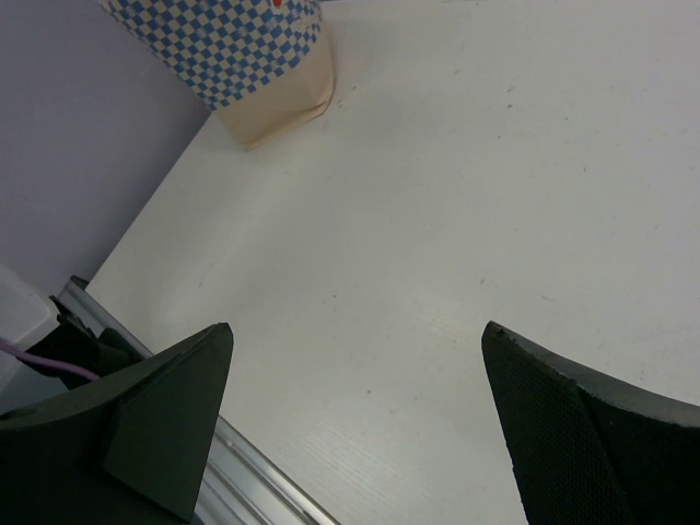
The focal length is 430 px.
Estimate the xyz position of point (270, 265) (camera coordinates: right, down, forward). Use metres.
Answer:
(-0.117, -0.006, 0.571)

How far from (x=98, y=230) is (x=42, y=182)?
0.397 ft

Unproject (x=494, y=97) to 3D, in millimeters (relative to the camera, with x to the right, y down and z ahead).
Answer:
(167, -210, 524)

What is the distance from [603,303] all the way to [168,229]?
0.637 meters

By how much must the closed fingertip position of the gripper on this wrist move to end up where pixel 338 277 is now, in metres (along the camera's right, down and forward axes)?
(-0.023, -0.009, 0.362)

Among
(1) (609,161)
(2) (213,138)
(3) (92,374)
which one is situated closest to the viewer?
(1) (609,161)

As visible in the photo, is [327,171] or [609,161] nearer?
[609,161]

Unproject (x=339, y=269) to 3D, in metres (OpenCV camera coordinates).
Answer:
(-0.023, 0.000, 0.516)

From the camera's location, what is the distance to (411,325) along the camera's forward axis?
444 millimetres

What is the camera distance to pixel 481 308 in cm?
41.8

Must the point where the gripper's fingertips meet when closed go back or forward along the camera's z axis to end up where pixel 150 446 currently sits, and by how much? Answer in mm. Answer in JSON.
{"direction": "back", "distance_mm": 59}

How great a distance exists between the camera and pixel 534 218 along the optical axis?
43.4cm

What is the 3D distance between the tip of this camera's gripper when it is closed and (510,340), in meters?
0.052

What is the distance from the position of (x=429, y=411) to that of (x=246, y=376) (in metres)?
0.228

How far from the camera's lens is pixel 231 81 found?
0.605m

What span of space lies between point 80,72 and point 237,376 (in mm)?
556

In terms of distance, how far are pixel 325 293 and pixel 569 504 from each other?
43.2cm

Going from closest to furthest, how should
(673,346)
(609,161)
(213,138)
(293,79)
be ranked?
(673,346), (609,161), (293,79), (213,138)

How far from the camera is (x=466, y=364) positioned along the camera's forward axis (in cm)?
40.2

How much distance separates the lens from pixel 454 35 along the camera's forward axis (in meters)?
0.606

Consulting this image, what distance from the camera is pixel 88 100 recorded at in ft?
2.283

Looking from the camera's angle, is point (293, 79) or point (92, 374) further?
point (293, 79)

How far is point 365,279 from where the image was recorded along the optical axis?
0.493 m

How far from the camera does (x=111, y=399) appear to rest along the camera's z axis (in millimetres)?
79

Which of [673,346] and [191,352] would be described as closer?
[191,352]

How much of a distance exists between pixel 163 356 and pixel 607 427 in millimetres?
98

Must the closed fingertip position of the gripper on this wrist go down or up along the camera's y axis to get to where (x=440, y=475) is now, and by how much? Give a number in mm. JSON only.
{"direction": "down", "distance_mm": 161}
